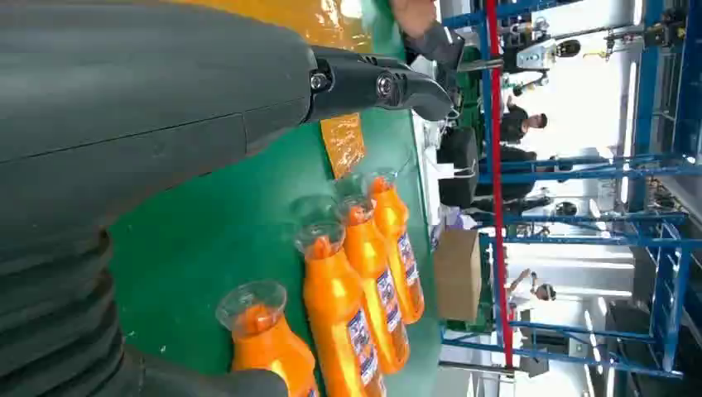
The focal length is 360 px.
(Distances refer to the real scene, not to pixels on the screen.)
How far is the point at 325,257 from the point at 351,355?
137 mm

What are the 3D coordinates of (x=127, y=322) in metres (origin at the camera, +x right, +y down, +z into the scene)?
(-0.177, 0.094, 0.270)

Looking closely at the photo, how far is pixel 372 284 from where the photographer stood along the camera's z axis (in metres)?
0.549

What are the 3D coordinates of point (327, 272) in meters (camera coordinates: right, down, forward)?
(-0.039, 0.092, 0.454)

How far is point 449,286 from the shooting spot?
3.655 feet

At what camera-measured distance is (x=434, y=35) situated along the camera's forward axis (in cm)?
92.1

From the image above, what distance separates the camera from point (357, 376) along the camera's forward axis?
1.552 feet

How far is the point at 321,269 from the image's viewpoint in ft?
1.489

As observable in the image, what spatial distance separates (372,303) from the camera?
21.81 inches

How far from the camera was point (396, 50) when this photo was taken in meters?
0.870

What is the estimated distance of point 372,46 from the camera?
73.0 centimetres

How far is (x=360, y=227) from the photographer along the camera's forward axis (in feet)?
1.775

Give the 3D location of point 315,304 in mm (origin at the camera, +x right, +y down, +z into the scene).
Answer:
(-54, 134, 456)
